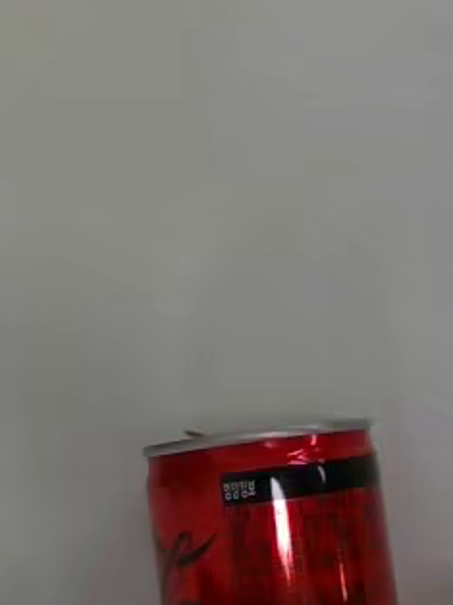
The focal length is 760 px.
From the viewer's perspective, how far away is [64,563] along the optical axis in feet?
0.662

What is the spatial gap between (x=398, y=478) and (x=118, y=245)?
0.098 metres

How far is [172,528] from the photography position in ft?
0.497

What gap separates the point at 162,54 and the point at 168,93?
11 mm

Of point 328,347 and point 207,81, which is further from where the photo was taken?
point 207,81

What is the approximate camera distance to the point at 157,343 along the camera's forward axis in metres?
0.207

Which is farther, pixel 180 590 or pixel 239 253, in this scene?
pixel 239 253

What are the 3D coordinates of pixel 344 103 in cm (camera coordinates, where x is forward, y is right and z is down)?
(20.6, 3.1, -5.1)

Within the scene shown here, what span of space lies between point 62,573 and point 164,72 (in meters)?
0.140

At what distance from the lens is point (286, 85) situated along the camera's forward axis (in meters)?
0.212

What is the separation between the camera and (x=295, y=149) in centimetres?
20.7

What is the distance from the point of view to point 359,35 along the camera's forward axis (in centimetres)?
20.9

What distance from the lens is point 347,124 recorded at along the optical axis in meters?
0.205

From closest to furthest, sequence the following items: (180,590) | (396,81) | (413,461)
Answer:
(180,590), (413,461), (396,81)

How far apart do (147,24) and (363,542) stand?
0.154m

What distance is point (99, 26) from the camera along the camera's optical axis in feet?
0.750

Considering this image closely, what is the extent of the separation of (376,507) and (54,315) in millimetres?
108

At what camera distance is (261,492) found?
143 mm

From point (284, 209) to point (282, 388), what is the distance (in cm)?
4.7

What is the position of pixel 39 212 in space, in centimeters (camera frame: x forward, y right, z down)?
(22.3, -5.2, -2.4)

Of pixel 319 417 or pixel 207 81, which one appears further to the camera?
pixel 207 81

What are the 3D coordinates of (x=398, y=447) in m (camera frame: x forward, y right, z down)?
(0.185, 0.043, 0.036)

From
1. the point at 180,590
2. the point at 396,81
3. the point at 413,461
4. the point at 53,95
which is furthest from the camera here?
the point at 53,95
